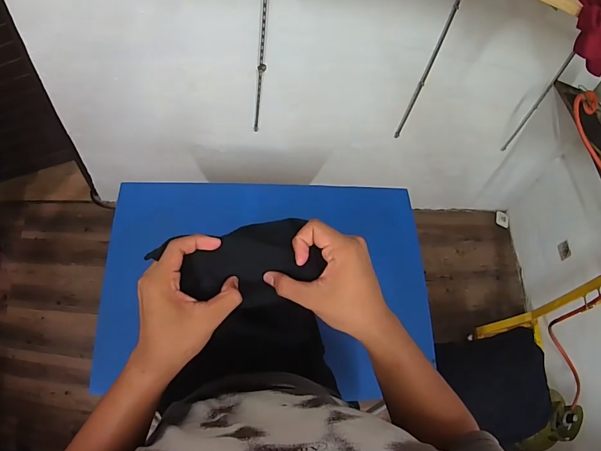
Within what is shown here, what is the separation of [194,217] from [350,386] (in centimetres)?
48.5

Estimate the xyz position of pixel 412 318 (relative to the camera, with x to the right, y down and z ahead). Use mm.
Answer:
(242, 194, 805)

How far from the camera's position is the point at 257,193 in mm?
890

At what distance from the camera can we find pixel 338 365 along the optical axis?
74.3 cm

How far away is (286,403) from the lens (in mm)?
409

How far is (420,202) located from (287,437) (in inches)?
64.04

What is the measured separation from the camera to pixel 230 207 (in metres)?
0.863

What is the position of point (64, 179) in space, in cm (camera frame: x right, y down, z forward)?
(-119.8, -23.8, 175.9)

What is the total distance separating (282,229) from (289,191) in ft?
1.498

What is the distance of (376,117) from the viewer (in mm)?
1291

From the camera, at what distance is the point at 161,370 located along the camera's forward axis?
1.197 ft

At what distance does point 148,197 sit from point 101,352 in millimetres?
351

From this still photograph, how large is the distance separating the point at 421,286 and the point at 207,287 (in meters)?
0.585

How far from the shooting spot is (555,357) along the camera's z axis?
4.941 feet

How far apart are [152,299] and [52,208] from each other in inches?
66.29

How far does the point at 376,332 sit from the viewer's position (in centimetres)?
40.0

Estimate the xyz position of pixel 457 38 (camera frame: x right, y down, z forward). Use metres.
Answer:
(0.469, -0.520, 0.979)

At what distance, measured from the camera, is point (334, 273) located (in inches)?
15.65
